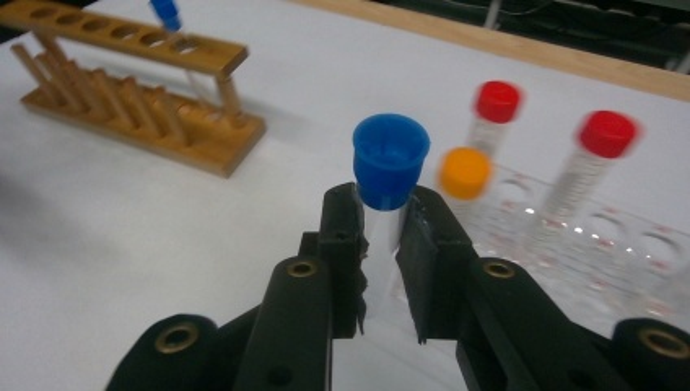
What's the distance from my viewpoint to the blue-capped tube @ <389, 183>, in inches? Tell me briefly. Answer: Relative to the camera, the blue-capped tube @ <389, 183> sits at a depth of 2.8 in.
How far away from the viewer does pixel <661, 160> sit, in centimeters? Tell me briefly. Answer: Pixel <661, 160> is at a depth of 30.6 cm.
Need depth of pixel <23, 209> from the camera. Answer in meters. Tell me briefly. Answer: Looking through the camera, pixel <23, 209> is about 0.282 m away.
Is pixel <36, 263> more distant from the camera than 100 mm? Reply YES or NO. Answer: YES.
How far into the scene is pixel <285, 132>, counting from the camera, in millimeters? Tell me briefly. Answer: Seen from the camera, pixel <285, 132> lies at a depth of 336 mm.
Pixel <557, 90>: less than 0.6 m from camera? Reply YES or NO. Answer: YES.
